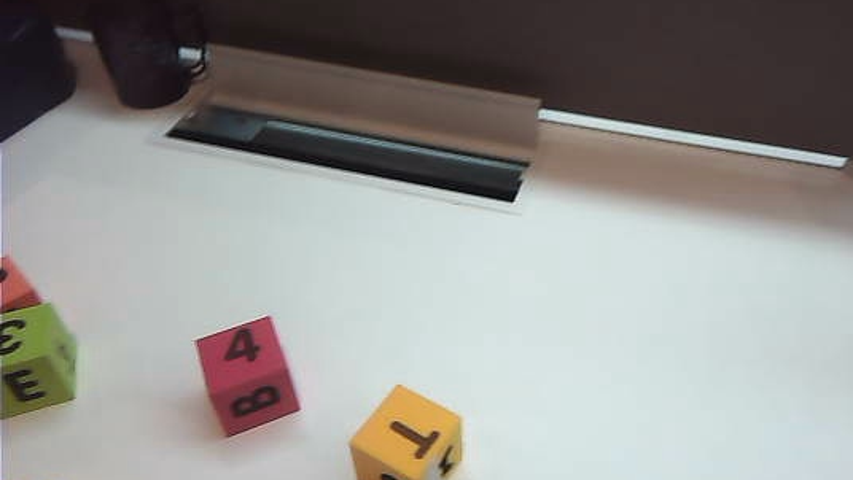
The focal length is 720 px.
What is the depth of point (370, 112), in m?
0.776
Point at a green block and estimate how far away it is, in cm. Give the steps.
Position in the image: (37, 344)
Edge pixels: (38, 305), (38, 407)
Apparent size = 407 - 305 = 102 px
True size ≈ 7.1 cm
Distance from the camera = focal length * true size / apparent size = 720 * 7.1 / 102 = 50.1 cm
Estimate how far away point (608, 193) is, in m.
0.704
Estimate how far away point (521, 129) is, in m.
0.742
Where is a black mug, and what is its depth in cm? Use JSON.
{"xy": [136, 32], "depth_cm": 73.7}
